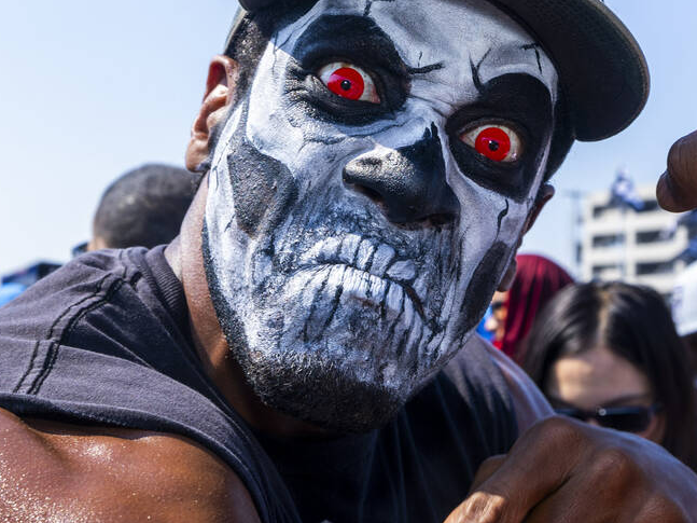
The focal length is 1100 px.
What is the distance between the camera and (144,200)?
432 centimetres

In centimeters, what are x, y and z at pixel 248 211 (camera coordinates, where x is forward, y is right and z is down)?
(207, -19, -9)

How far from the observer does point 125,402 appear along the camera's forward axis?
1633 millimetres

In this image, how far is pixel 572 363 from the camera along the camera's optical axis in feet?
13.4

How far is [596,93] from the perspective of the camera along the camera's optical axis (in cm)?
236

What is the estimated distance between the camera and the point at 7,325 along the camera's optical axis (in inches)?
70.7

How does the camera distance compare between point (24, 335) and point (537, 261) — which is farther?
point (537, 261)

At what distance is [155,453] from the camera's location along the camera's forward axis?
1.56 meters

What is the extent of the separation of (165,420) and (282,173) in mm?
604

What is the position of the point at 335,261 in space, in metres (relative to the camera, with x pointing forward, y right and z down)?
(1.92, -0.02, 0.00)

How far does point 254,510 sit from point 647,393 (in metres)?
2.65

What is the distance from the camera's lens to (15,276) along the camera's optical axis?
579cm

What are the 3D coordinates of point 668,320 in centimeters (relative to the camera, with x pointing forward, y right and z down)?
(416, 123, 23)

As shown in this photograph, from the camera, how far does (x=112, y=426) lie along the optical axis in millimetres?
1590

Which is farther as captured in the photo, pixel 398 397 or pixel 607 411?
pixel 607 411

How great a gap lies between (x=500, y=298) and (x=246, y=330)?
142 inches

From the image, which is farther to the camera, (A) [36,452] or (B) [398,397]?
(B) [398,397]

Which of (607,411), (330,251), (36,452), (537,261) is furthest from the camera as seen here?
(537,261)

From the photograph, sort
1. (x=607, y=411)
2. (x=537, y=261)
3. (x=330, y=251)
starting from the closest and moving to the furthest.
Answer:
1. (x=330, y=251)
2. (x=607, y=411)
3. (x=537, y=261)

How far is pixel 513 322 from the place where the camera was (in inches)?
208

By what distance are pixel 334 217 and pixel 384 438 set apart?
0.62 meters

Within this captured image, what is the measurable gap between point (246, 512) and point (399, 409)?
509mm

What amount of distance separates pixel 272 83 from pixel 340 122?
198mm
